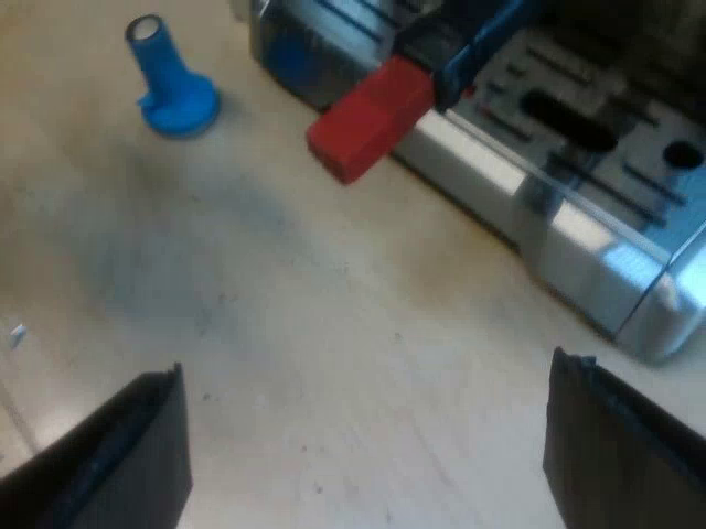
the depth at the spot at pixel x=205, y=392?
360 mm
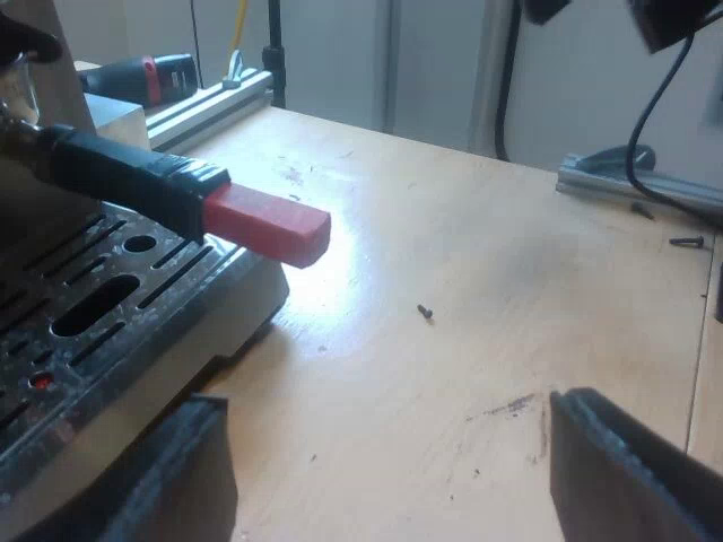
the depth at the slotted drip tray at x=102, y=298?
379 mm
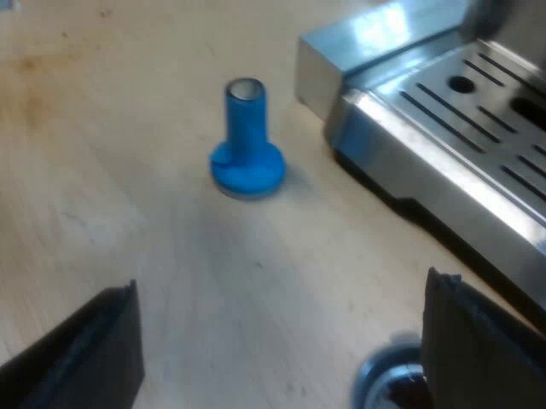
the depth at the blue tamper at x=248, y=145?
320 mm
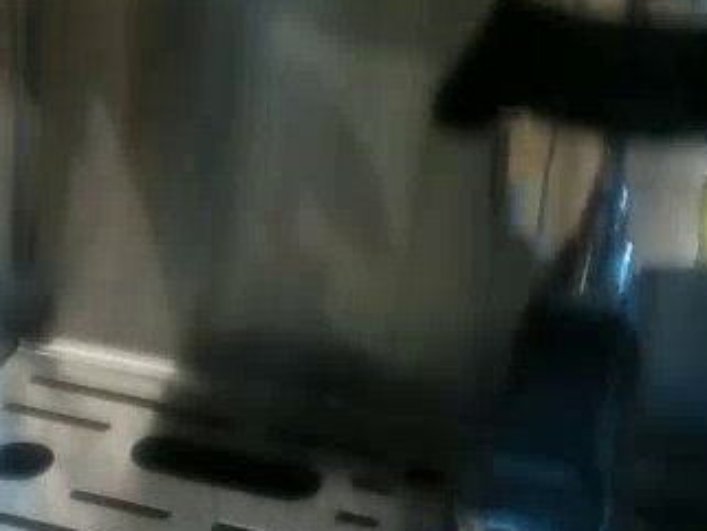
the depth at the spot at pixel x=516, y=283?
385 mm
